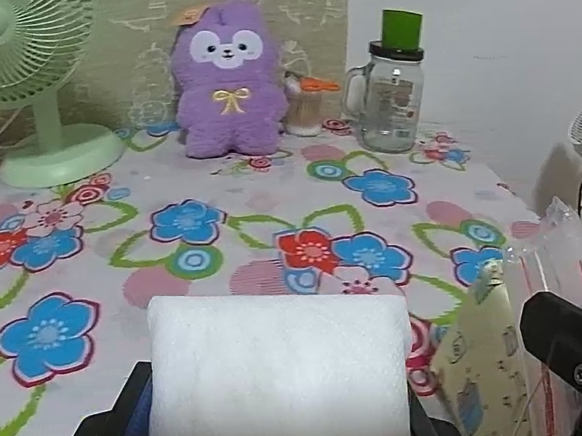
- If the arm on the image's right takes whichever of the two is further right, which does it take, the green fan or the purple plush toy?
- The purple plush toy
- In this photo, which way should my eyes move to go from the purple plush toy to the green fan, left or right?
- Left
